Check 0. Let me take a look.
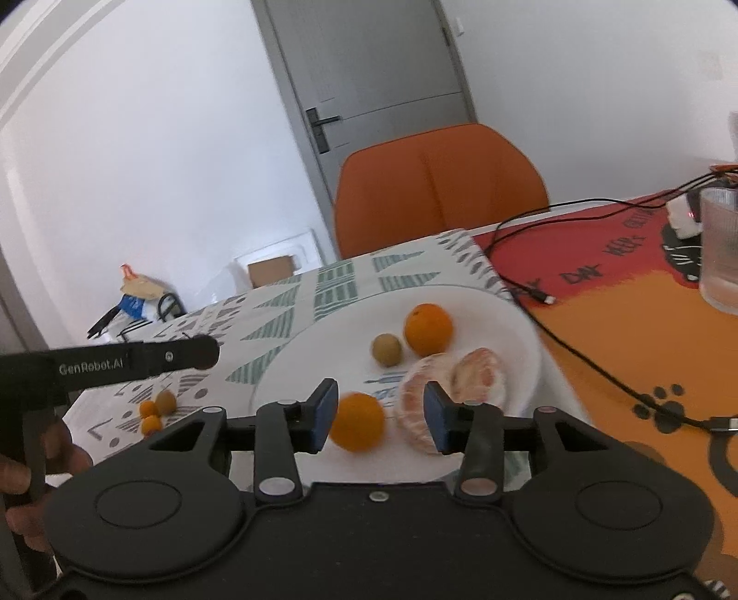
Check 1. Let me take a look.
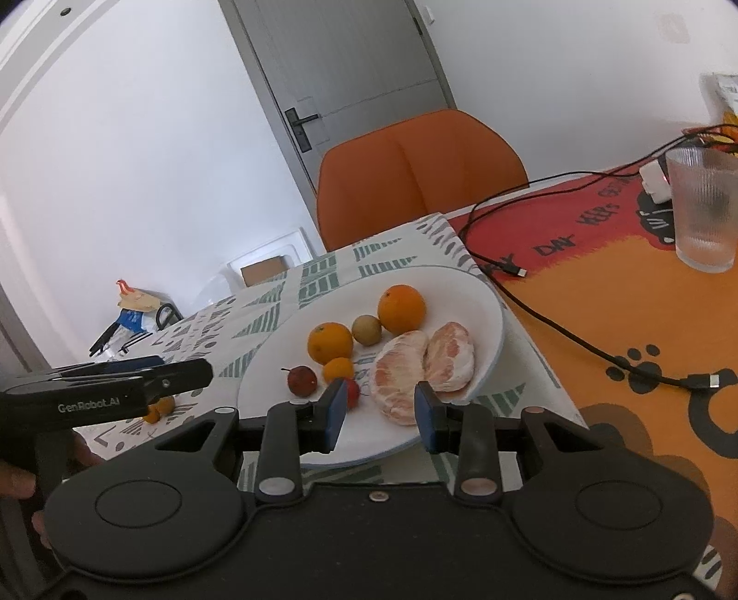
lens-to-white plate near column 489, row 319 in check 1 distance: 21.9 centimeters.
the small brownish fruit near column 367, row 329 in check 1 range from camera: 28.5 centimeters.
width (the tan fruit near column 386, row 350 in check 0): 2.5 centimeters.
